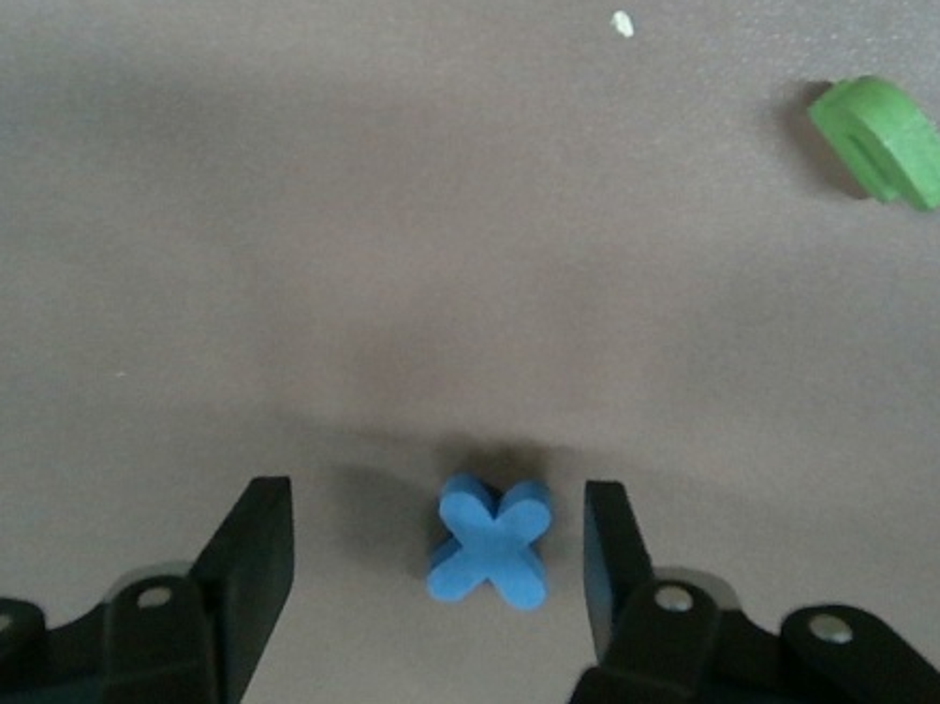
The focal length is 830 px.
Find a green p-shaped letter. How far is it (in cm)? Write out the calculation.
Location: (874, 125)
Edges: (842, 81), (936, 207)
Apparent size = sqrt((936 - 842)**2 + (207 - 81)**2) = 157 px
Physical size ~ 2.7 cm
Depth = focal length * physical size / apparent size = 830 * 2.7 / 157 = 14.3 cm
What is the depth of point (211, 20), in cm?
15.4
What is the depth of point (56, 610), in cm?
17.3
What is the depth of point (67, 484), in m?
0.17
